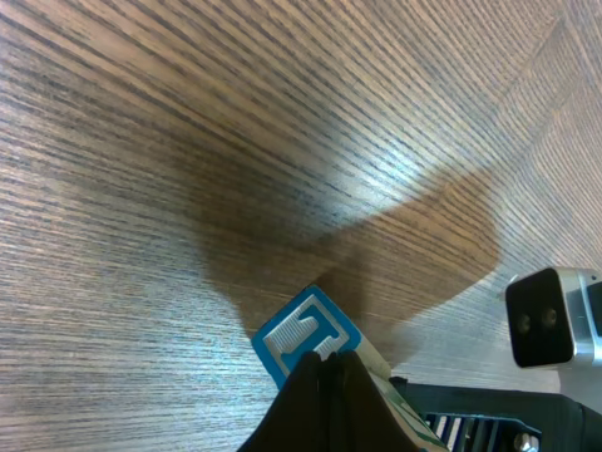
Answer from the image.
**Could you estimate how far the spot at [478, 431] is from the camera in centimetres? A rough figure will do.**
14 centimetres.

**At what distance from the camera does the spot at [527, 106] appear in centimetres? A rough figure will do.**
16 centimetres.

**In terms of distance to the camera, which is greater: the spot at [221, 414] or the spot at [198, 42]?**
The spot at [221, 414].

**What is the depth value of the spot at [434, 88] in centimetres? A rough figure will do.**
13 centimetres.

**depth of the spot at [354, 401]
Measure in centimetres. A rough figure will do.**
7 centimetres.

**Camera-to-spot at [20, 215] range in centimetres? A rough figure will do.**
9 centimetres.

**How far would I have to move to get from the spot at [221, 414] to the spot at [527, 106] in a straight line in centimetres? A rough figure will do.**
17 centimetres.

